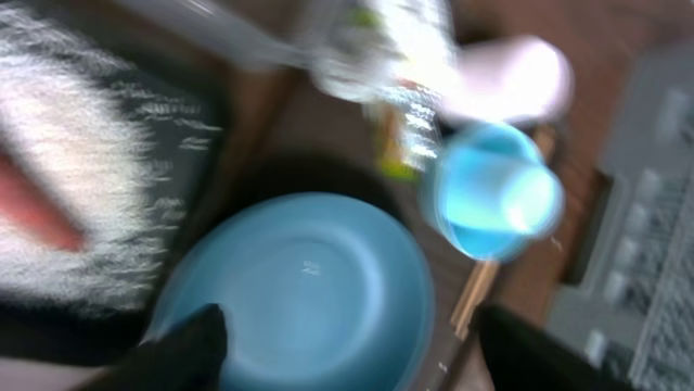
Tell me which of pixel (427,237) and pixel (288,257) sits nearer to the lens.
Pixel (288,257)

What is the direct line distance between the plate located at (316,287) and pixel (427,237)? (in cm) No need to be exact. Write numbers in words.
Twelve centimetres

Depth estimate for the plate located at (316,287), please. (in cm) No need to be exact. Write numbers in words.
Thirty centimetres

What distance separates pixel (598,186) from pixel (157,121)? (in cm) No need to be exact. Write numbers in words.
Forty-nine centimetres

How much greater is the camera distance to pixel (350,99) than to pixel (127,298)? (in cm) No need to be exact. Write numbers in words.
Five centimetres

